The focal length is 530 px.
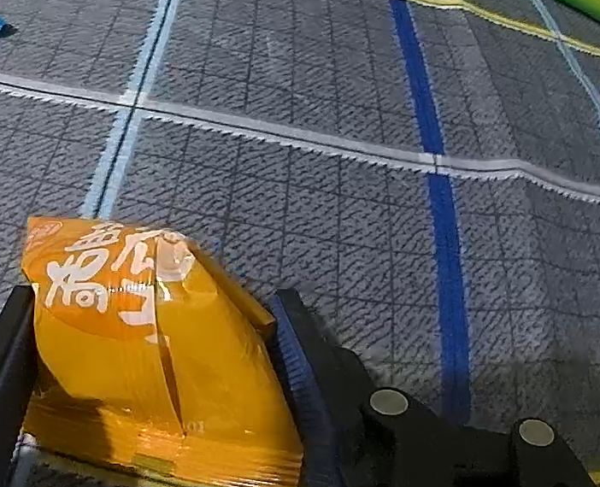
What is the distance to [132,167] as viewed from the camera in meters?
0.147

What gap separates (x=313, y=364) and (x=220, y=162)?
8.2 cm

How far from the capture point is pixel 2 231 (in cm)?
12.6

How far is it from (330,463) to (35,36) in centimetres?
17.7

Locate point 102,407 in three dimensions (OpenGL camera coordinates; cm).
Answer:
(-3.5, -3.2, -9.1)

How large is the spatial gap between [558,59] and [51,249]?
0.253m

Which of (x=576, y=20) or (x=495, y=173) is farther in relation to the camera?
(x=576, y=20)

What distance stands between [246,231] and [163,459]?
70 millimetres

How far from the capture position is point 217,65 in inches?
7.02

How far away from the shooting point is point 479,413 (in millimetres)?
133

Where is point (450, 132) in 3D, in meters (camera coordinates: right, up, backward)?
(0.057, 0.038, -0.187)

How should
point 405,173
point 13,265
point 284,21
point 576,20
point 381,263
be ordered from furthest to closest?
1. point 576,20
2. point 284,21
3. point 405,173
4. point 381,263
5. point 13,265

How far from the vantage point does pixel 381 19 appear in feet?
0.716

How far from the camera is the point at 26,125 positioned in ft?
0.479

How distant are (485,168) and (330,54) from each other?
0.241 feet

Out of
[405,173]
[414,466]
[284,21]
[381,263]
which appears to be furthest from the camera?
[284,21]

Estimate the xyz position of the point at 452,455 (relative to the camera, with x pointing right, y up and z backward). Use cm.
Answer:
(2.5, -3.3, -7.5)

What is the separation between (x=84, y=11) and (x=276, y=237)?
123 mm

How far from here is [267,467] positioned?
0.307 feet

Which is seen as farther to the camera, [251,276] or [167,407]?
[251,276]

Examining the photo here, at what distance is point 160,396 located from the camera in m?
0.088

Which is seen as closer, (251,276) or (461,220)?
(251,276)

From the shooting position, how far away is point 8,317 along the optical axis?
0.087m
